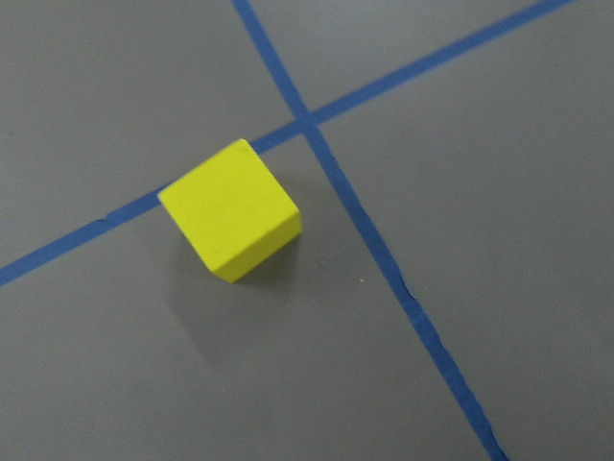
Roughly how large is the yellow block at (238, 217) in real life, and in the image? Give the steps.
Actual size ≈ 6.3 cm
Opposite edges: (200, 165), (267, 257)
Size in the image = sqrt((267 - 200)^2 + (257 - 165)^2) = 114 px
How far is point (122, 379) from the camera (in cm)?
24.9
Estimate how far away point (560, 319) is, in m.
0.252
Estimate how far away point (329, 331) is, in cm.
25.2
